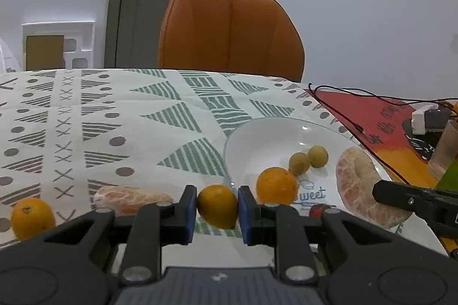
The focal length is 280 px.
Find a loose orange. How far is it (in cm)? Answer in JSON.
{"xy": [33, 218], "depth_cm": 16.4}
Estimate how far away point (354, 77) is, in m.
1.014
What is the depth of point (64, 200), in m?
0.215
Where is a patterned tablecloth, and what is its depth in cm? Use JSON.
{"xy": [73, 116], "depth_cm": 31.7}
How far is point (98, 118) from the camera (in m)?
0.323
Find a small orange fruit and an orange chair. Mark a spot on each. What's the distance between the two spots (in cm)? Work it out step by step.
Small orange fruit: at (217, 206), depth ≈ 13.0 cm
Orange chair: at (231, 27), depth ≈ 79.9 cm
Gap in the image plane ≈ 33.9 cm
Depth gap = 79.9 - 13.0 = 66.9 cm
Total distance = √(gap in the image plane² + depth gap²) = √(33.9² + 66.9²) = 75.0 cm
